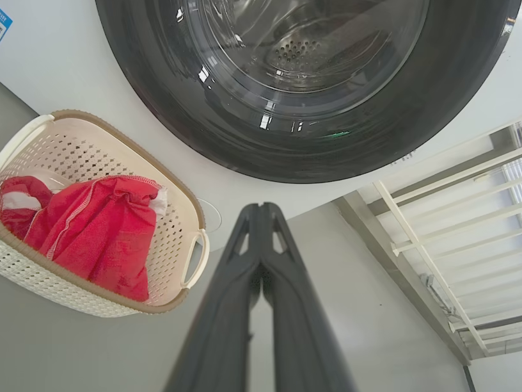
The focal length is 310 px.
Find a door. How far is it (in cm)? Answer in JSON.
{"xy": [309, 56], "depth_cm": 44.9}
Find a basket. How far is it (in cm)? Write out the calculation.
Pixel: (54, 152)
Edges: (45, 297), (142, 150)
Size in the image = sqrt((142 - 45)^2 + (297 - 150)^2) = 176 px
Physical size ≈ 23.8 cm
Depth = focal length * physical size / size in the image = 310 * 23.8 / 176 = 41.9 cm
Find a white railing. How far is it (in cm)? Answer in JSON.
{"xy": [501, 209], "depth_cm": 156.2}
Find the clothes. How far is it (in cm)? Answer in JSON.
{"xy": [98, 235], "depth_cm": 39.3}
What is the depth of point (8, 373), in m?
0.347
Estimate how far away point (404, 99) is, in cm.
40.8
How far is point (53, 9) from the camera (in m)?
0.409
